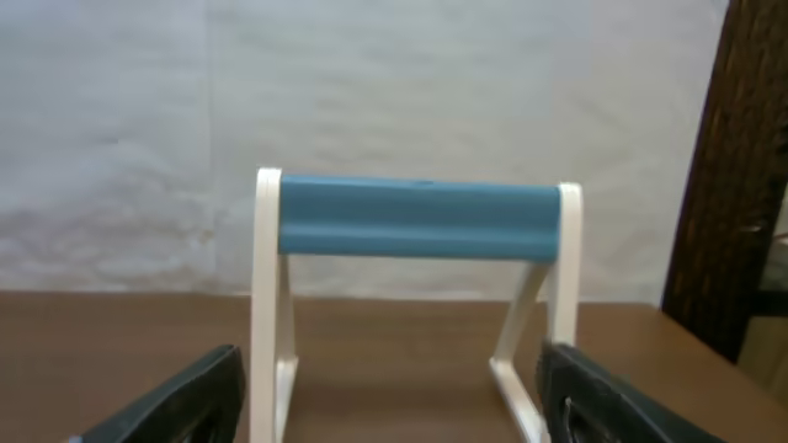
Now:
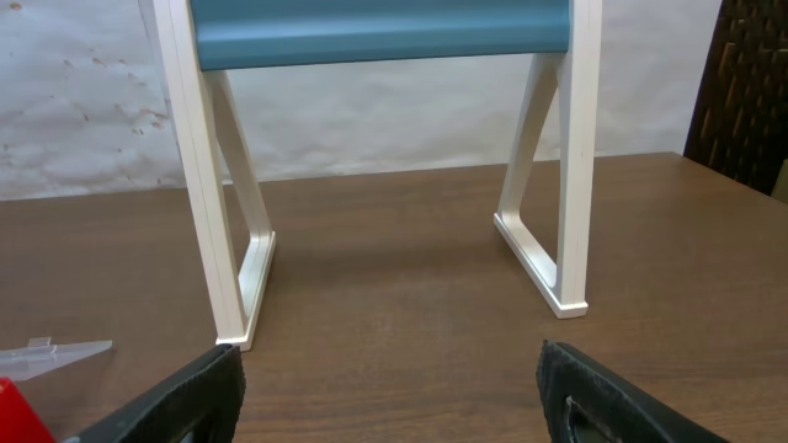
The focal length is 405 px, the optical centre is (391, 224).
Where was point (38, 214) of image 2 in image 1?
[83, 310]
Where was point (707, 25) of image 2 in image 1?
[674, 204]
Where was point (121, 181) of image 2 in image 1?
[159, 284]
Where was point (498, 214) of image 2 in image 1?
[493, 361]
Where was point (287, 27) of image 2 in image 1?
[347, 228]
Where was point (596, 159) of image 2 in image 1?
[582, 307]
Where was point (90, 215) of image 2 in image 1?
[129, 317]
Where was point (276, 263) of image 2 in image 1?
[297, 390]
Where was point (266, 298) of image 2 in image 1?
[288, 426]
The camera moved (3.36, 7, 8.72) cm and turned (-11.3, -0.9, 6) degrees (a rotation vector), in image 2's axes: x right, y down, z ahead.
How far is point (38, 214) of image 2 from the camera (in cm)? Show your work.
Match in image 1: (83, 310)
Lens distortion: small
With the camera's turn undone = (83, 310) rotated by (11.3, 0.9, -6) degrees = (108, 258)
Parallax in x = 108 - 38 = 70 px
Pixels from centre = 108 - 391 = -283 px
Depth = (focal length × move right - pixels from centre × move ahead) / parallax = (405 × 3.36 - (-283) × 8.72) / 70 = (1360.8 - (-2467.76)) / 70 = 3828.56 / 70 = 54.7 cm
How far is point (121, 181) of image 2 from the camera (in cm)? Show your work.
Match in image 1: (159, 284)
Lens distortion: small
With the camera's turn undone = (159, 284) rotated by (11.3, 0.9, -6) degrees = (174, 227)
Parallax in x = 174 - 121 = 53 px
Pixels from centre = 174 - 391 = -217 px
Depth = (focal length × move right - pixels from centre × move ahead) / parallax = (405 × 3.36 - (-217) × 8.72) / 53 = (1360.8 - (-1892.24)) / 53 = 3253.04 / 53 = 61.4 cm
